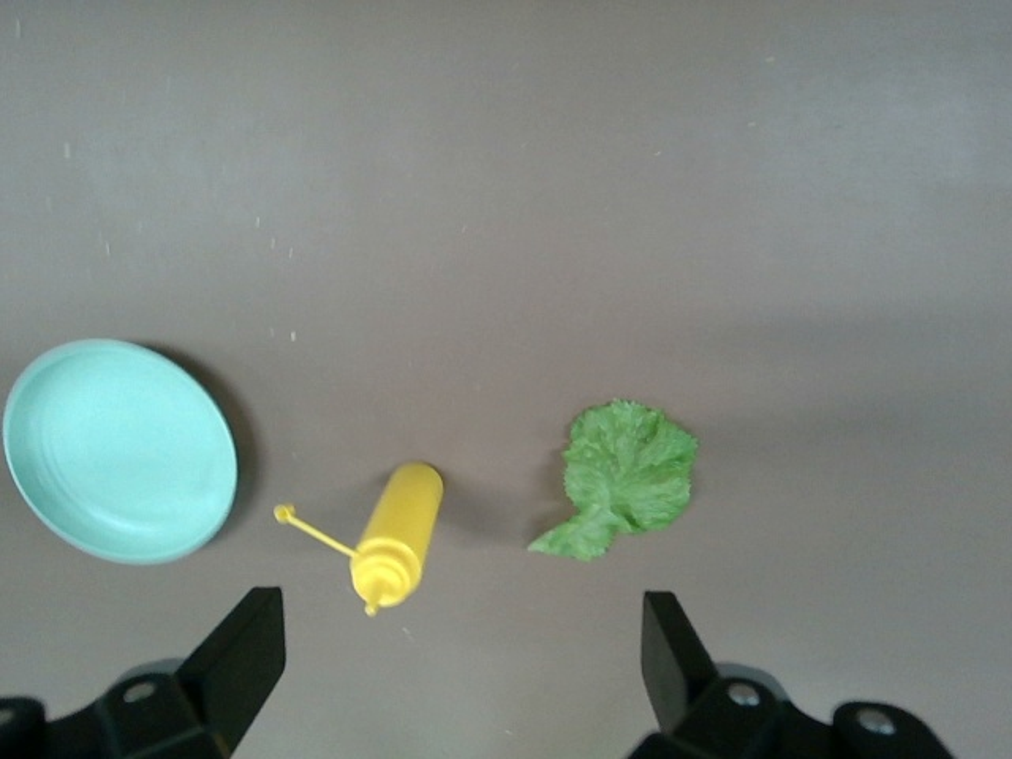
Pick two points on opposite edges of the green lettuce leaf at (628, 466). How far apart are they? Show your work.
Real size ≈ 14.3 cm
Edges: (597, 557), (649, 408)
Size in pixels = sqrt((649 - 597)^2 + (557 - 408)^2) = 158 px
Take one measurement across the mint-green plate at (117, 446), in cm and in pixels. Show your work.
Real size ≈ 20.3 cm
Edges: (31, 363), (208, 540)
Size in pixels = sqrt((208 - 31)^2 + (540 - 363)^2) = 250 px
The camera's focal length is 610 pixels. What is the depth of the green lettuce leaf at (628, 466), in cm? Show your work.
Depth = focal length * real size / size in pixels = 610 * 14.3 / 158 = 55.2 cm
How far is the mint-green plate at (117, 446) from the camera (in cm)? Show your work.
Depth = focal length * real size / size in pixels = 610 * 20.3 / 250 = 49.5 cm
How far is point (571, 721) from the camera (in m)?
0.600
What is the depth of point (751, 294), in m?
0.492
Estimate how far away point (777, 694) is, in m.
0.103
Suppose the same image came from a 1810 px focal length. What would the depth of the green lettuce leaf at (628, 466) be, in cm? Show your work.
Depth = focal length * real size / size in pixels = 1810 * 14.3 / 158 = 163.8 cm
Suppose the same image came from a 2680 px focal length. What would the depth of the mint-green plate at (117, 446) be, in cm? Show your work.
Depth = focal length * real size / size in pixels = 2680 * 20.3 / 250 = 217.6 cm
